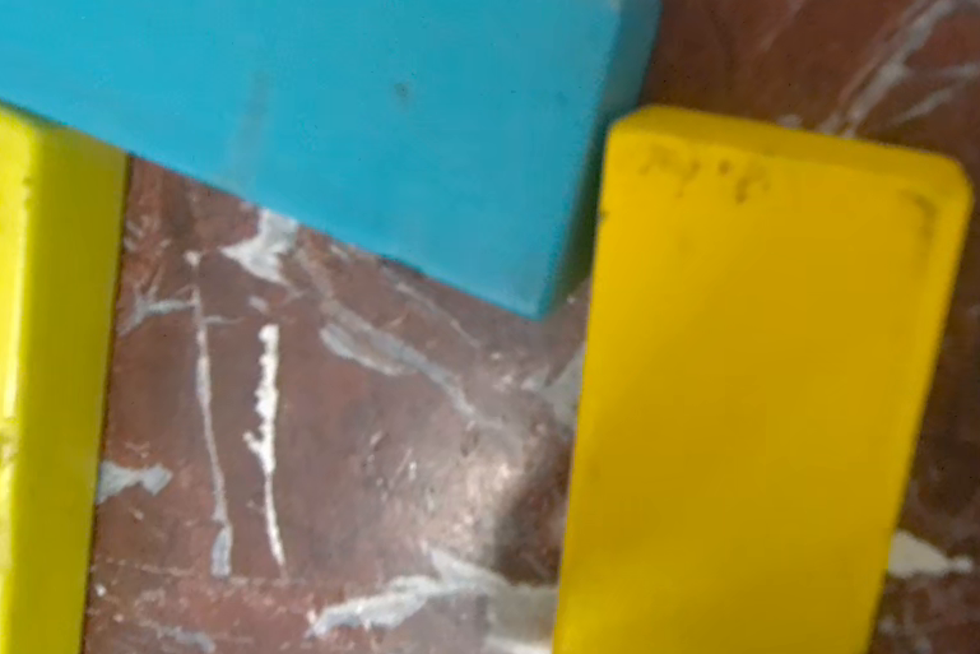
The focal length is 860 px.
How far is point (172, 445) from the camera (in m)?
0.117
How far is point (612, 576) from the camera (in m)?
0.084
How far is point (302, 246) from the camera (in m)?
0.103
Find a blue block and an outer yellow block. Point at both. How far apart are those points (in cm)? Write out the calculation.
Blue block: pixel (376, 69), depth ~ 7.9 cm
Outer yellow block: pixel (775, 260), depth ~ 7.2 cm
Offset in the image plane ~ 3.9 cm
Depth offset = 7.9 - 7.2 = 0.7 cm
Straight-line distance = sqrt(offset in the image plane**2 + depth offset**2) = sqrt(3.9**2 + 0.7**2) = 4.0 cm
